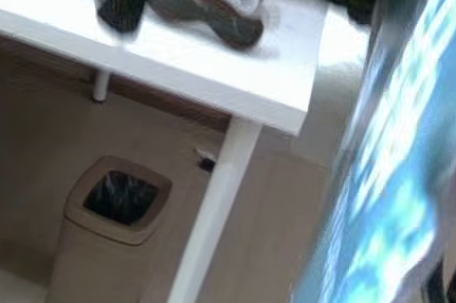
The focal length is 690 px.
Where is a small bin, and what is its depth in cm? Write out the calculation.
Location: (120, 193)
Opposite edges: (60, 236), (149, 261)
Apparent span = √((149 - 60)² + (261 - 236)²) = 92 px
Physical span ≈ 16.7 cm
Depth = focal length × physical span / apparent span = 690 × 16.7 / 92 = 125.2 cm
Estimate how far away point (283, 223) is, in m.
1.84
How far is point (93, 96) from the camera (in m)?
2.12
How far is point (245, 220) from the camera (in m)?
1.81
